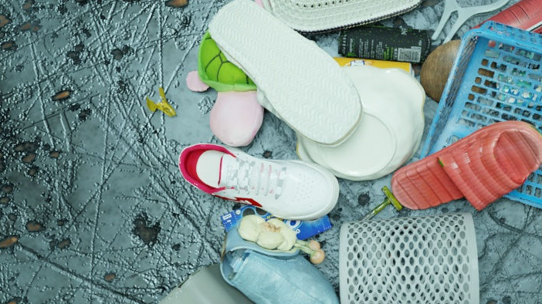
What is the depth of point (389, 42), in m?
1.033
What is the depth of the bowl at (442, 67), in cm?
103.7
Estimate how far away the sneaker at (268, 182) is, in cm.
99.6
